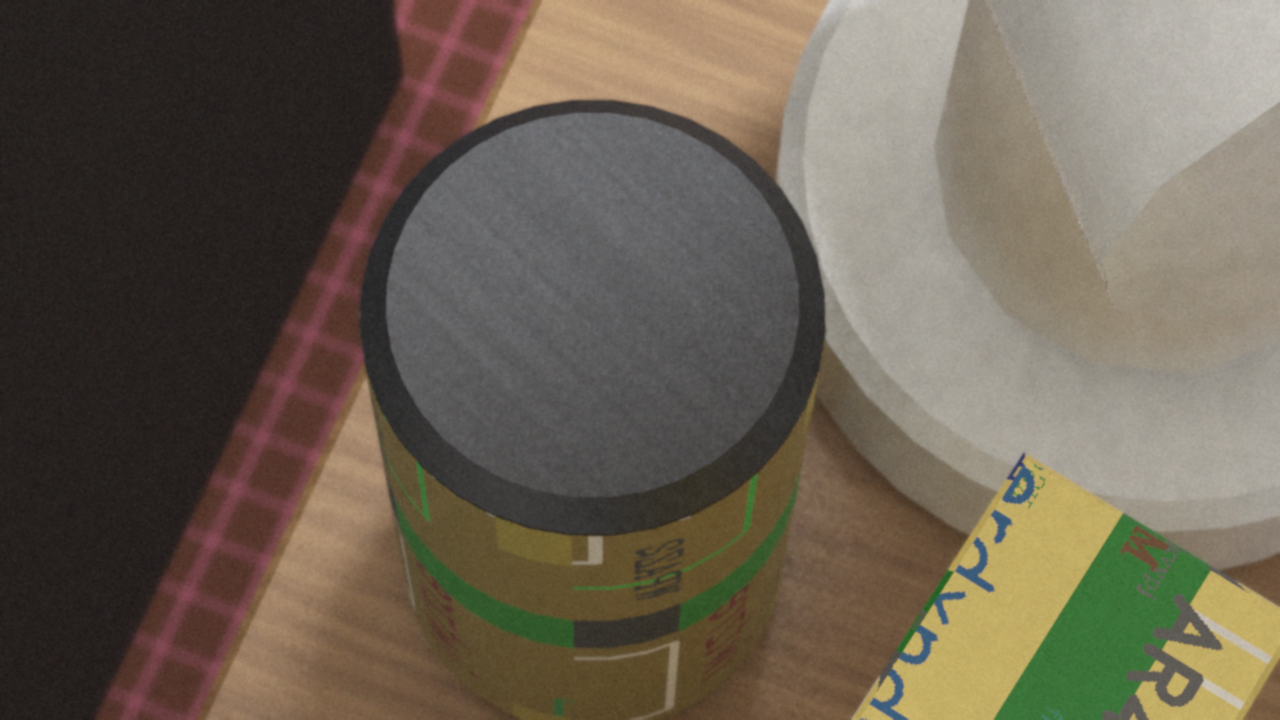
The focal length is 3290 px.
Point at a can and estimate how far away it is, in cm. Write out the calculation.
Pixel: (592, 404)
Opposite edges: (373, 409), (812, 409)
Size in the image = 812 − 373 = 439 px
Real size ≈ 6.1 cm
Depth = focal length × real size ÷ size in the image = 3290 × 6.1 ÷ 439 = 45.7 cm
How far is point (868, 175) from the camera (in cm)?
56.3
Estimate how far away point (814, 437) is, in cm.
58.3
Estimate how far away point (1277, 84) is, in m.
0.40
